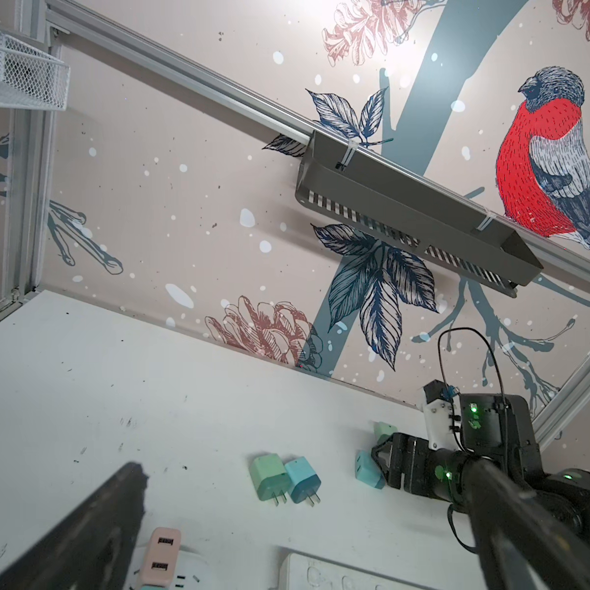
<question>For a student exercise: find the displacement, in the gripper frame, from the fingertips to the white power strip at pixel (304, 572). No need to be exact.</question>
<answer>right: 0.00 m; down: 0.33 m; forward: 0.13 m</answer>
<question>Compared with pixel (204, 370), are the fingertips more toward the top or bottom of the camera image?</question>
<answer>bottom</answer>
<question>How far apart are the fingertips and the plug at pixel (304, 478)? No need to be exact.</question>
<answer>0.42 m</answer>
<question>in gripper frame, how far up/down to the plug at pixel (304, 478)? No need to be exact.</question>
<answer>down: 0.34 m</answer>
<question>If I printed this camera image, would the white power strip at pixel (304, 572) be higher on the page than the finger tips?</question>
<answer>no</answer>
